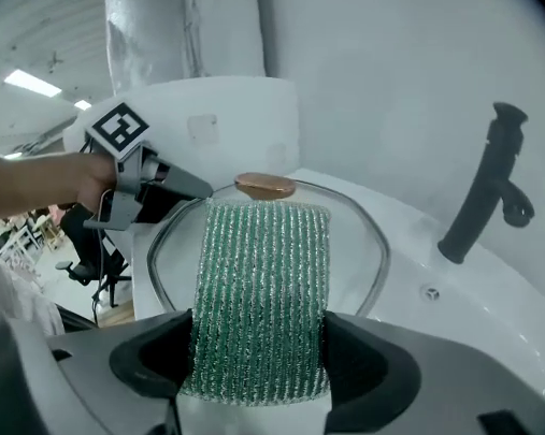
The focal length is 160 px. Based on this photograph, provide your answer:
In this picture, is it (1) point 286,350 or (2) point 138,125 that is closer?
(1) point 286,350

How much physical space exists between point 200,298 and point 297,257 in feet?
0.185

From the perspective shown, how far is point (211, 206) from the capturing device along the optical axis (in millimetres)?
96

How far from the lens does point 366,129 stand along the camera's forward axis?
0.292m

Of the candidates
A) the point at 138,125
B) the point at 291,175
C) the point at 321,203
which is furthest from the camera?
the point at 291,175

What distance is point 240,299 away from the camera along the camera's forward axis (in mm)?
75

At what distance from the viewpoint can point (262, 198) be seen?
177 millimetres

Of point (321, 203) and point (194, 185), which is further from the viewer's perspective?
point (321, 203)

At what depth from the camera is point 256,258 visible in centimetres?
8.5

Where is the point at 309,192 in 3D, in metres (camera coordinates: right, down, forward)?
(0.071, -0.048, 0.313)

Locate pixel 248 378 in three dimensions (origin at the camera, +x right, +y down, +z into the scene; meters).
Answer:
(-0.010, 0.080, 0.058)

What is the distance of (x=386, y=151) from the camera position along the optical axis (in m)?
0.277

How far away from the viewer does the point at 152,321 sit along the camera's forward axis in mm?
53

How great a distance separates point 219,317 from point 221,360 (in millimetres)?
23

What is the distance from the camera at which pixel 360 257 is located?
0.183 metres

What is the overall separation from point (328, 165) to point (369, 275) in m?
0.304

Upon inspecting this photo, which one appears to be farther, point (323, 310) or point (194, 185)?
point (194, 185)

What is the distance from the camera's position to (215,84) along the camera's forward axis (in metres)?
0.257

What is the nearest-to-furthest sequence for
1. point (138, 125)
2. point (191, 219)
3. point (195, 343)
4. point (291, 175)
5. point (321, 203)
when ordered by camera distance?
point (195, 343), point (138, 125), point (191, 219), point (321, 203), point (291, 175)

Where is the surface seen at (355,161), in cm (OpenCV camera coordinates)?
(18.3, -12.4, 33.7)

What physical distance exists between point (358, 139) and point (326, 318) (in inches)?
14.08

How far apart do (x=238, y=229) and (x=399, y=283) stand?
0.182 m

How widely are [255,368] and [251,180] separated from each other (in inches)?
6.67
